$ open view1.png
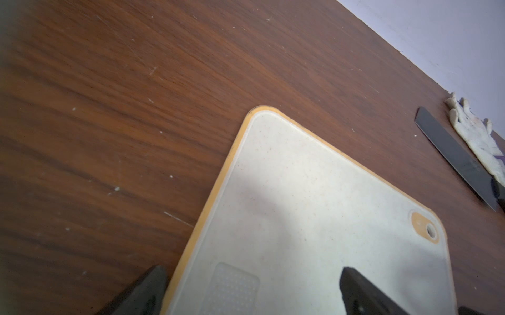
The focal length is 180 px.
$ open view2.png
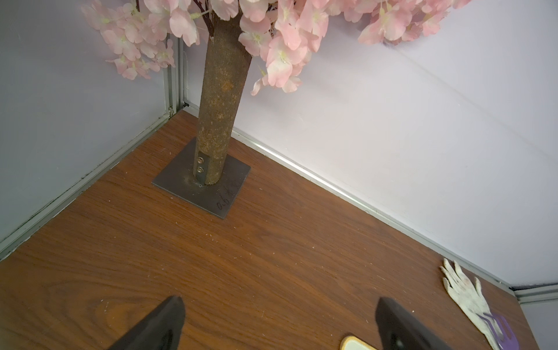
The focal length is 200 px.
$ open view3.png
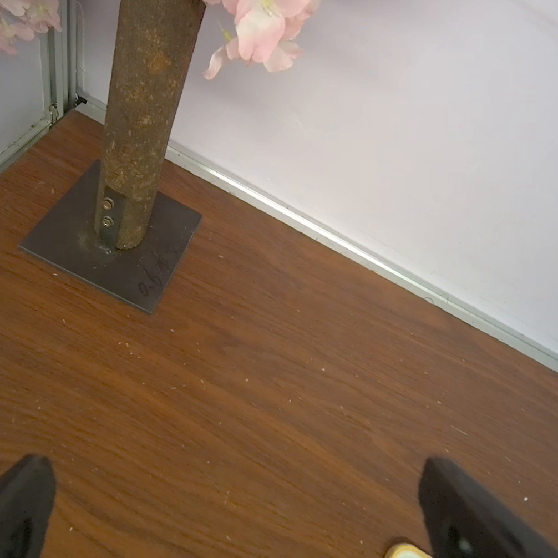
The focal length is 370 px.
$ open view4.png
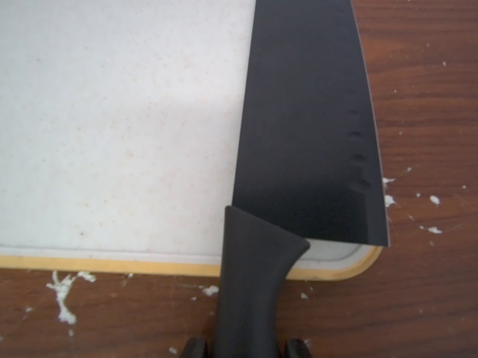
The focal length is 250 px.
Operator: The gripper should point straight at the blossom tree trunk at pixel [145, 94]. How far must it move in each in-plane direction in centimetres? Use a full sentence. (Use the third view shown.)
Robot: Pointing the fingers straight at the blossom tree trunk at pixel [145, 94] calls for a shift of 6.3 cm to the left and 6.1 cm up.
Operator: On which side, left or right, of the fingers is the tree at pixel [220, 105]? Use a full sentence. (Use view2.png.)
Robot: Relative to the gripper, the tree at pixel [220, 105] is on the left.
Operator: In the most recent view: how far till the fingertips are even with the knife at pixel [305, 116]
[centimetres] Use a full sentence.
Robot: Measured along the approach axis, the fingertips are short of the knife at pixel [305, 116] by 6.9 cm.
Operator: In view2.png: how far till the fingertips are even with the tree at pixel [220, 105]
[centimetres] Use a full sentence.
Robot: In the gripper's forward direction, the gap from the tips to the tree at pixel [220, 105] measures 21.8 cm.
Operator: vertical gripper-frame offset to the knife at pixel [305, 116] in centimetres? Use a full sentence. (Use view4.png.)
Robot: In tool coordinates, the vertical delta from the gripper's pointing axis to the knife at pixel [305, 116] is 6.8 cm up.
